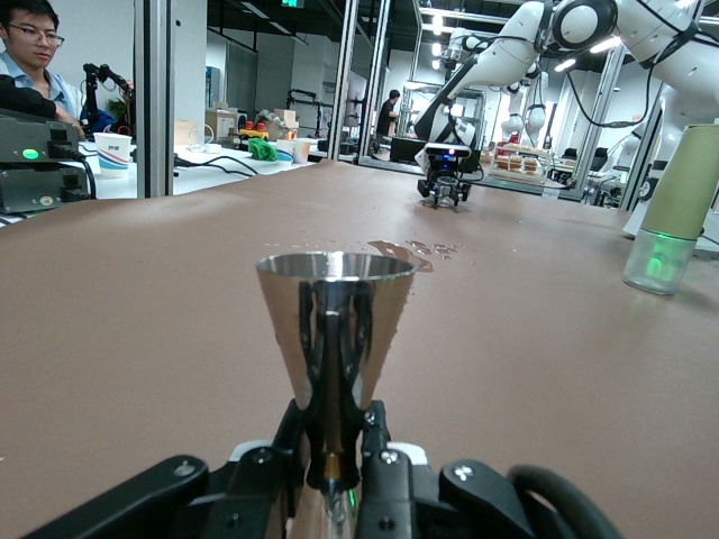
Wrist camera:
Can you tell me whether the point at (106,230) or the metal cup located at (334,336) is closer to the camera?
Answer: The closer one is the metal cup located at (334,336).
In this picture, how far from the camera is the point at (674,376) in cm?
Answer: 37.8 centimeters.
Check which of the point at (369,184) and the point at (578,441) is farther from the camera.
Answer: The point at (369,184), I'd say.
checking depth order, the point at (651,359) or the point at (551,32) nearer the camera?
Answer: Pretty sure it's the point at (651,359).
Can you tell how far the point at (434,183) is from the camera in cm?
Answer: It's 107.9 centimeters away.
Taking depth into account, what's the distance between the point at (674,376) and the metal cup located at (334,336) in cm?
Answer: I get 39.6 centimeters.
